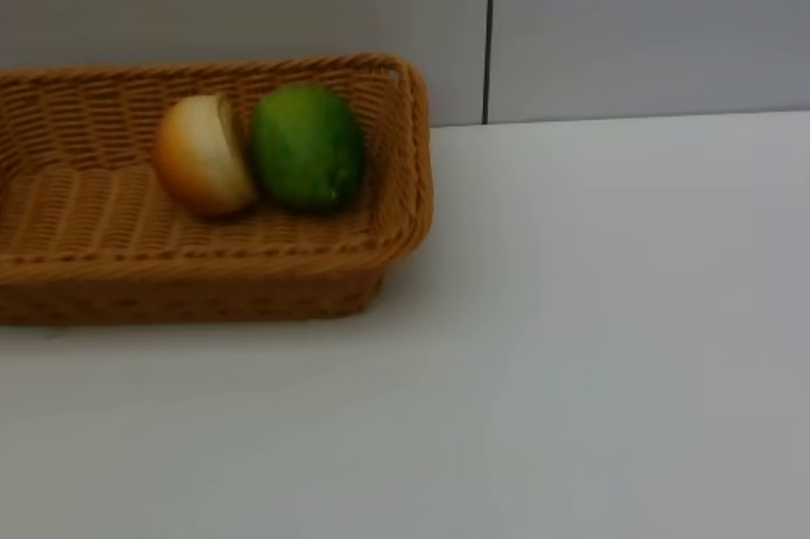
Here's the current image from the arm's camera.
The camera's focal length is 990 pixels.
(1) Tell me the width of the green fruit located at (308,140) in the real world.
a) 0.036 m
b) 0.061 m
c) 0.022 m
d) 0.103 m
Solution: b)
